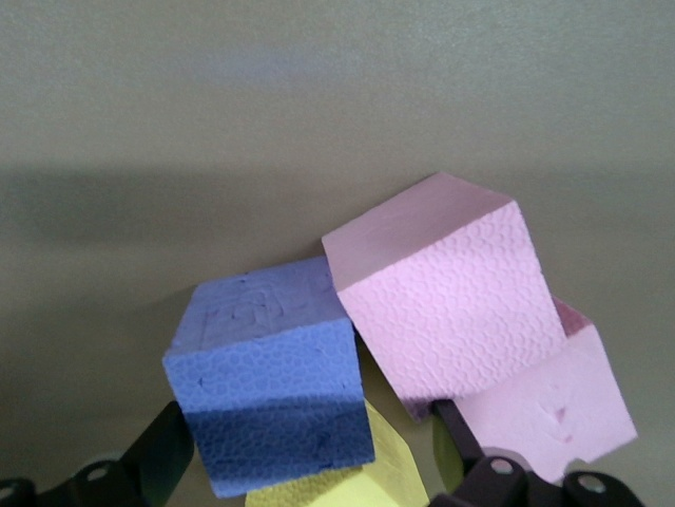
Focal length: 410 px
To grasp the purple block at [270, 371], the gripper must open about 0.057 m.
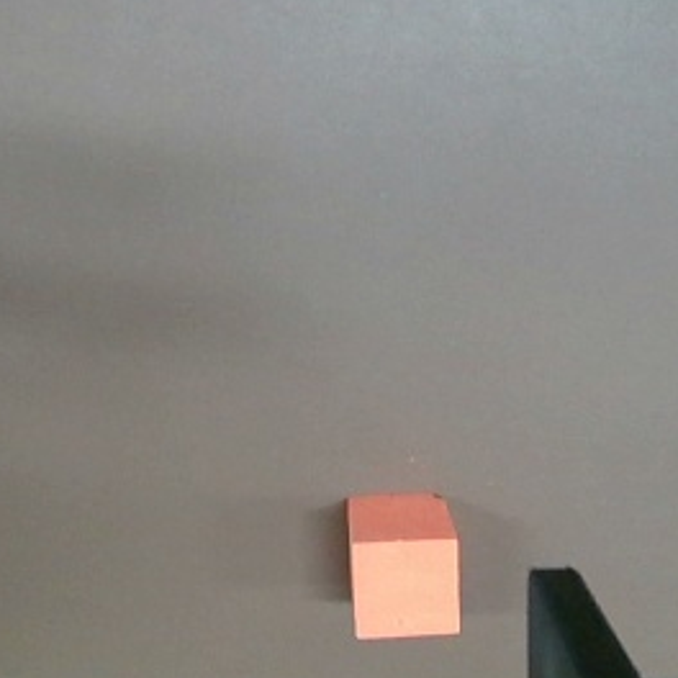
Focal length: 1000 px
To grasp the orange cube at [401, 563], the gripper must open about 0.062 m.
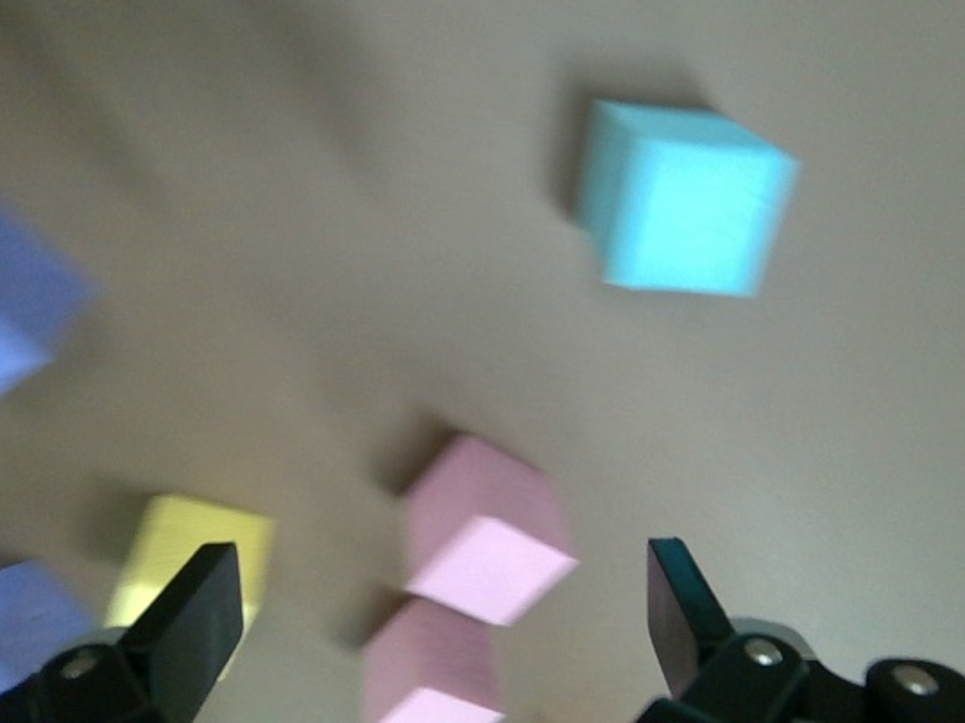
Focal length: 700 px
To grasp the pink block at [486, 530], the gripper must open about 0.096 m.
